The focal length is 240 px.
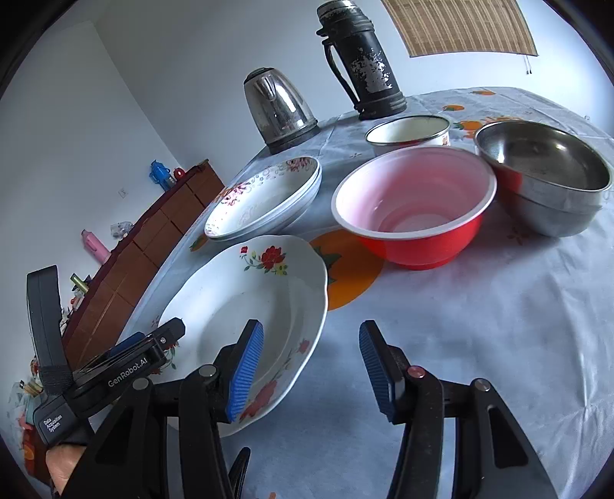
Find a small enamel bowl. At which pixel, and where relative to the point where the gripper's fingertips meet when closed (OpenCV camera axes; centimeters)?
(409,133), offset (13.1, -21.1, 12.8)

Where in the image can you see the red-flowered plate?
[246,307]

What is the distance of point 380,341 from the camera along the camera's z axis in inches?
3.50

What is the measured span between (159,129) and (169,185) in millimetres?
764

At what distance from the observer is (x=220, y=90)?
1.565m

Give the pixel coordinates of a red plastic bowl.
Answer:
(415, 207)

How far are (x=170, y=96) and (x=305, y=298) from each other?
8.787 ft

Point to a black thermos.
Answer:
(361,58)

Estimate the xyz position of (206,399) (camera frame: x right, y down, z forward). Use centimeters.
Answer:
(-3.2, 4.2, 6.0)

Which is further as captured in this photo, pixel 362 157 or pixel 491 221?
pixel 362 157

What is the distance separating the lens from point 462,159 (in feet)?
0.441

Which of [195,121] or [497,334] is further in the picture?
[195,121]

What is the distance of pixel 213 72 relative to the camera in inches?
55.95

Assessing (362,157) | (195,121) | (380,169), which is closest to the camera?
(380,169)

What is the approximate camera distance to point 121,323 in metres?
1.318

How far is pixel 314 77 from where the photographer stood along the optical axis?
1.373 metres

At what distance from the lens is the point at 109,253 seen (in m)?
1.491

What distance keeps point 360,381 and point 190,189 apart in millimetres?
2359

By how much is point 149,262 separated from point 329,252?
1.920 m

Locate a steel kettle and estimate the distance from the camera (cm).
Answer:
[280,111], 51.9 cm

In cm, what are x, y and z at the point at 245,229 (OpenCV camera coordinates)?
(-6.6, -3.6, 23.3)

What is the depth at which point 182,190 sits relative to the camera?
6.317 ft
